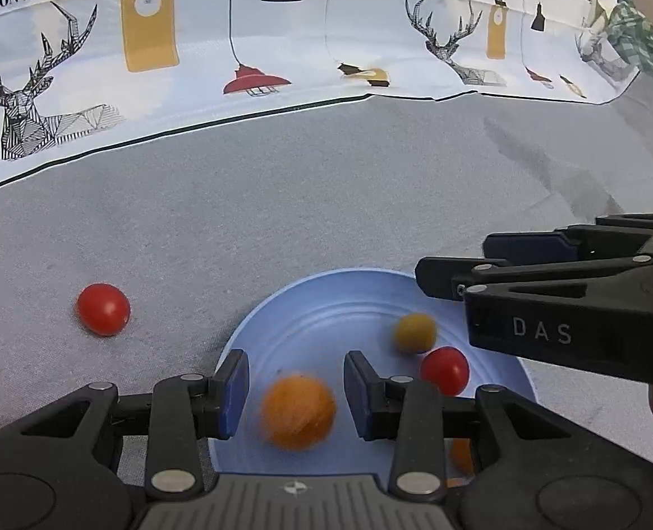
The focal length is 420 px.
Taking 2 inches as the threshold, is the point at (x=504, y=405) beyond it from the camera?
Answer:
yes
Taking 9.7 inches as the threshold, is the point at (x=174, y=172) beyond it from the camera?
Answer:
yes
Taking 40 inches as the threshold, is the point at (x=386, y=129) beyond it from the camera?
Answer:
no
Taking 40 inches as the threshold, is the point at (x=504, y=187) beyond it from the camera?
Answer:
no
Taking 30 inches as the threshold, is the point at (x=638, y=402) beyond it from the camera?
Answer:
no
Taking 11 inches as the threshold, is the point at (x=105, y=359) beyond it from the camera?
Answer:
no
